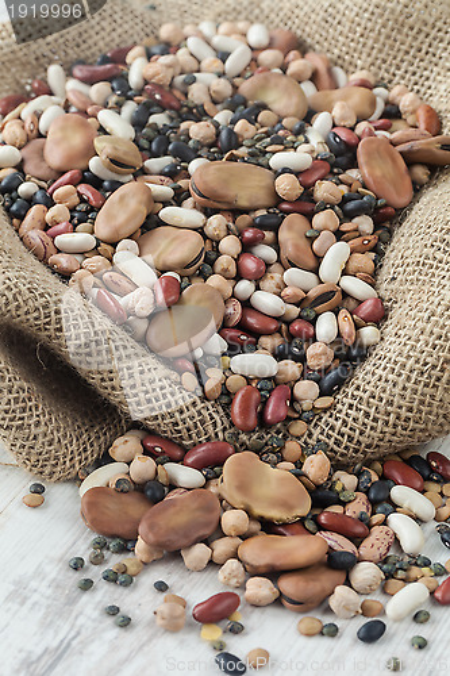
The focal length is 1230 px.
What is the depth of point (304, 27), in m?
0.508
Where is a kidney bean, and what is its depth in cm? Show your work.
Position in the image: (342, 525)
Endpoints: (318, 517), (368, 533)
Apparent span = sqrt((368 - 318)**2 + (533 - 517)**2) = 52 px
True span ~ 1.6 cm
Depth = focal length * true span / apparent span = 1230 * 1.6 / 52 = 37.8 cm
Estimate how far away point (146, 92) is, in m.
0.475
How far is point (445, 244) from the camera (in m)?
0.414
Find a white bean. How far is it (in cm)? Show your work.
Position in the image: (254, 365)
Endpoints: (230, 363), (277, 368)
Apparent span = sqrt((277 - 230)**2 + (368 - 363)**2) = 47 px
True span ~ 1.5 cm
Depth = focal length * true span / apparent span = 1230 * 1.5 / 47 = 39.3 cm
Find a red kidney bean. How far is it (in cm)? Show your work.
Position in the image: (208, 454)
Endpoints: (183, 461), (233, 448)
Apparent span = sqrt((233 - 183)**2 + (461 - 448)**2) = 52 px
True span ~ 1.6 cm
Depth = focal length * true span / apparent span = 1230 * 1.6 / 52 = 37.8 cm
